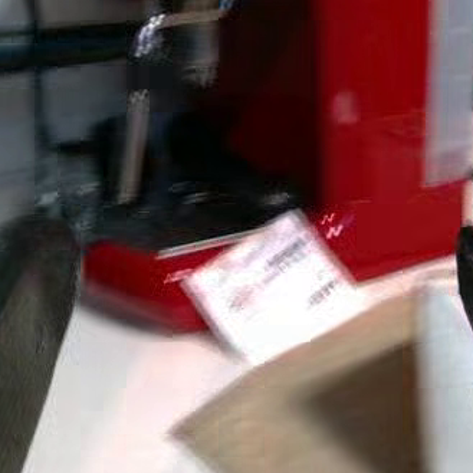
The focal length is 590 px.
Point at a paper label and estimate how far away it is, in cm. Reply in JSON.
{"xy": [273, 292], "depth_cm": 30.3}
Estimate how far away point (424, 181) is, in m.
0.350
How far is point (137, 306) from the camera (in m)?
0.304
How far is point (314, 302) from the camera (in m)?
0.307
